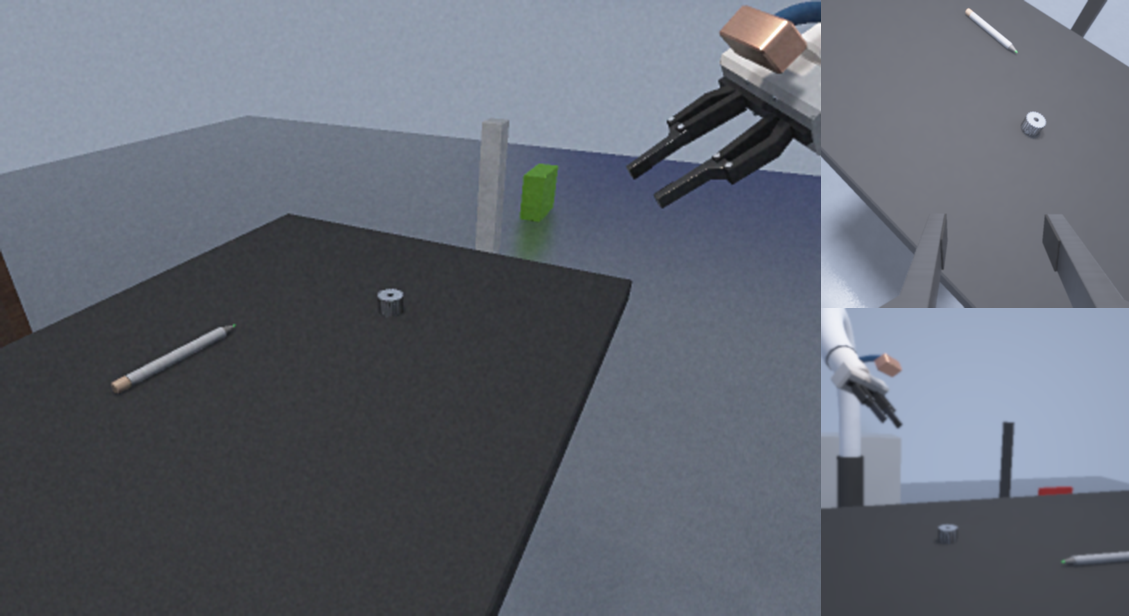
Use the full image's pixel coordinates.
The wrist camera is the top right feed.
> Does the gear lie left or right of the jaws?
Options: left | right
right
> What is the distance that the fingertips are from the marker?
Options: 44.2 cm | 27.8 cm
44.2 cm
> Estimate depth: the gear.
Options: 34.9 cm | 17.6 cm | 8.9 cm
34.9 cm
